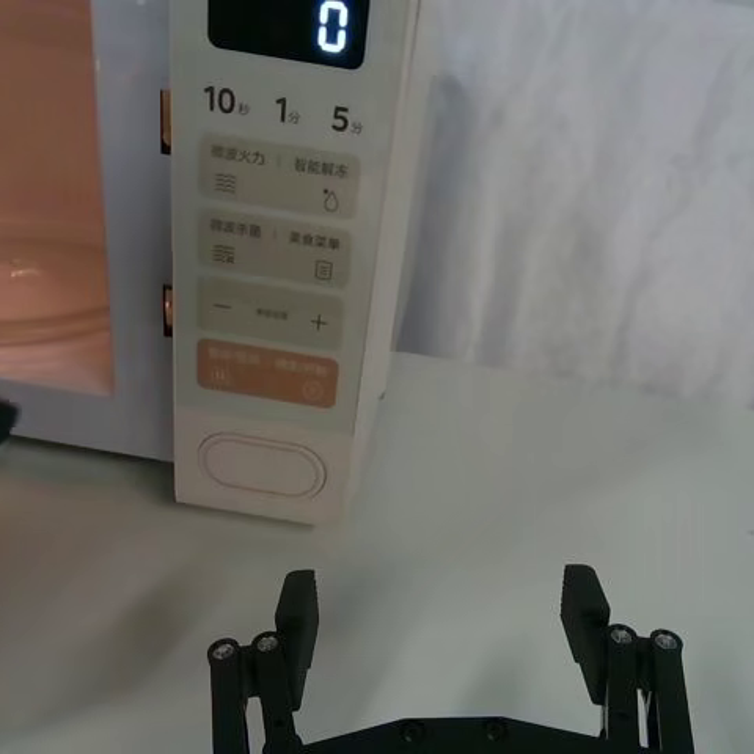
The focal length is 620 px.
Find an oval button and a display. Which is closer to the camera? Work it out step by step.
Oval button: pixel (239, 462), depth ≈ 27.3 cm
Display: pixel (322, 32), depth ≈ 20.0 cm
Compare the depths: 20.0 < 27.3
Closer: display
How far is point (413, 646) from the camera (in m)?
0.251
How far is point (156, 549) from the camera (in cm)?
27.4
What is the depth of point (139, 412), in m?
0.292
